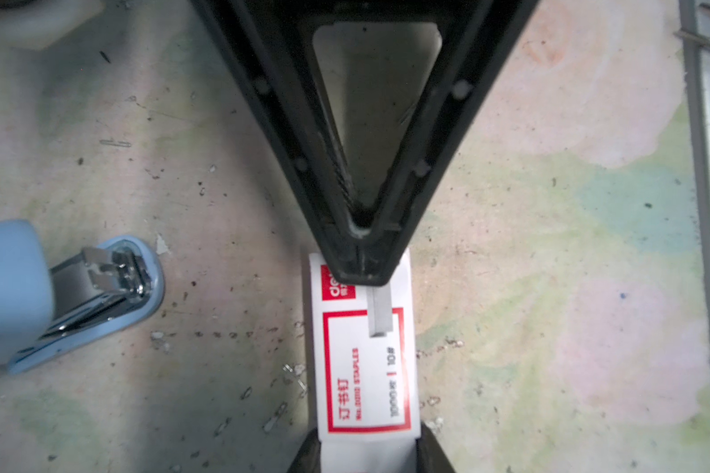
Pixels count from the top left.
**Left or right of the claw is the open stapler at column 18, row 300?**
Left.

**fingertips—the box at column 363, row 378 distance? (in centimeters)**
2.3 cm.

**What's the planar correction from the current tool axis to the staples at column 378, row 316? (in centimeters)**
0.4 cm to the right and 3.6 cm up.

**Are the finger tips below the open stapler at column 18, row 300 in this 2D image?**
Yes.

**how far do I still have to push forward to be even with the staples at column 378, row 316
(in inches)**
0.5 in.

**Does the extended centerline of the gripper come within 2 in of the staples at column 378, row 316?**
Yes.

